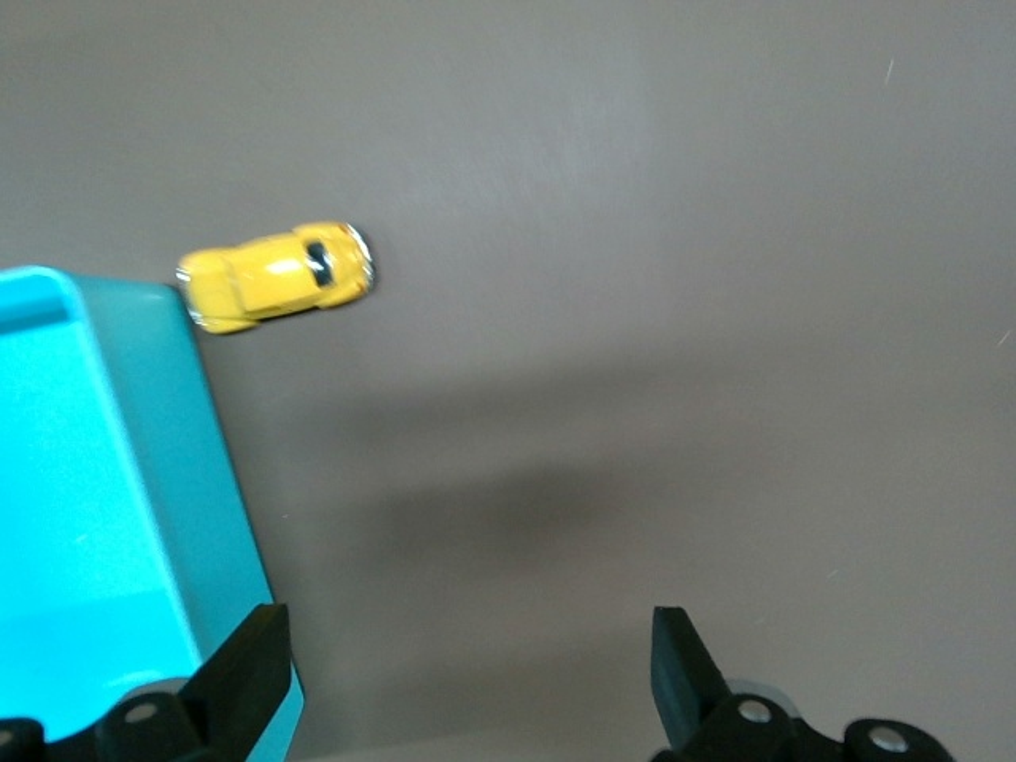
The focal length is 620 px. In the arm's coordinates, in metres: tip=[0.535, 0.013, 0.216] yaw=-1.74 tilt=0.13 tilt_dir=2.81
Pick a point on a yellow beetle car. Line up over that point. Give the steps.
Yellow beetle car: at (315, 265)
Going straight down, the gripper lands at: (503, 409)
Error right in the picture: about -0.103 m
Error up in the picture: about 0.091 m
Picture right, in the arm's axes = (cos(yaw), sin(yaw)) = (cos(-1.74), sin(-1.74)) = (-0.168, -0.986)
Picture up, in the arm's axes = (-sin(yaw), cos(yaw)) = (0.986, -0.168)
Move = error right * picture right + error up * picture up = -0.103 * (-0.168, -0.986) + 0.091 * (0.986, -0.168) = (0.107, 0.086) m
New position = tip + move = (0.535, 0.013) + (0.107, 0.086) = (0.642, 0.099) m
Length of the move = sqrt(0.107^2 + 0.086^2) = 0.137 m
Lined up before the move (within 0.02 m)? 0.137 >= 0.02, so no
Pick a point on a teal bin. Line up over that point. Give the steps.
Teal bin: at (132, 570)
Going straight down, the gripper lands at: (503, 409)
Error right in the picture: about -0.252 m
Error up in the picture: about -0.108 m
Picture right, in the arm's axes = (cos(yaw), sin(yaw)) = (cos(-1.74), sin(-1.74)) = (-0.168, -0.986)
Picture up, in the arm's axes = (-sin(yaw), cos(yaw)) = (0.986, -0.168)
Move = error right * picture right + error up * picture up = -0.252 * (-0.168, -0.986) + (-0.108) * (0.986, -0.168) = (-0.064, 0.267) m
New position = tip + move = (0.535, 0.013) + (-0.064, 0.267) = (0.471, 0.280) m
Length of the move = sqrt((-0.064)^2 + 0.267^2) = 0.275 m
Lined up before the move (within 0.02 m)? 0.275 >= 0.02, so no
